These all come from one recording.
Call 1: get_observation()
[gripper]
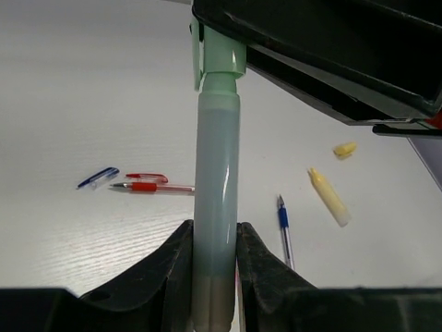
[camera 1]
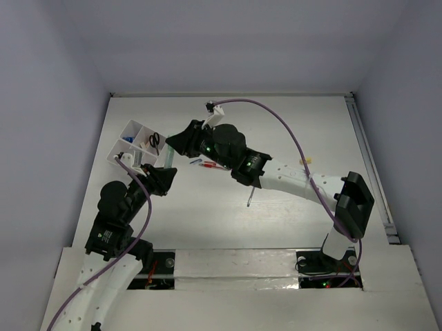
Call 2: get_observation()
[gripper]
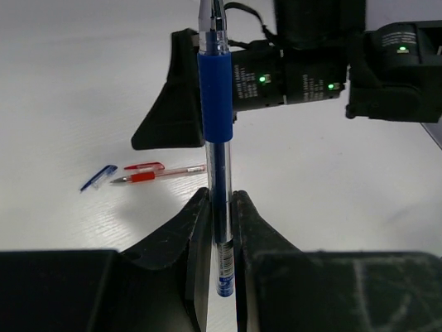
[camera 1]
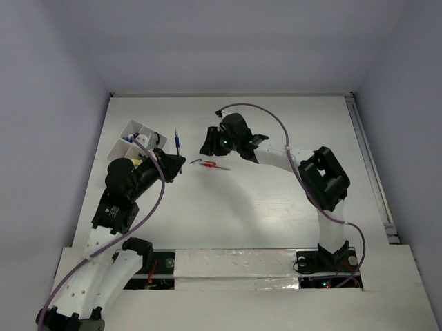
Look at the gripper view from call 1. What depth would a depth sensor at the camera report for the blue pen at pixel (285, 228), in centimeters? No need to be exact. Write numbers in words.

fifty centimetres

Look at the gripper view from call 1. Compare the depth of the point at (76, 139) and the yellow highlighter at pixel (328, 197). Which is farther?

the yellow highlighter at pixel (328, 197)

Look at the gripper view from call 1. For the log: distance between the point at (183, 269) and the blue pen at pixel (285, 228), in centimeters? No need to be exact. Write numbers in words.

forty-two centimetres

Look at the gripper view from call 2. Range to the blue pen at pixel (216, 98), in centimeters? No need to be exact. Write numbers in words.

ten centimetres

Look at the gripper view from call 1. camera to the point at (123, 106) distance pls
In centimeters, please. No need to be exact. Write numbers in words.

forty-nine centimetres

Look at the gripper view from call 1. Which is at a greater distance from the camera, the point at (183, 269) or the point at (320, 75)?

the point at (320, 75)

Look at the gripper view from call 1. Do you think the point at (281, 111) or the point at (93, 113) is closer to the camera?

the point at (93, 113)

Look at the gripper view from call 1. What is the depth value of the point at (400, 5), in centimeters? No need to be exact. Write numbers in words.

eleven centimetres

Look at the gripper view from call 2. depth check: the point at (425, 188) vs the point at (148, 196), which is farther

the point at (425, 188)

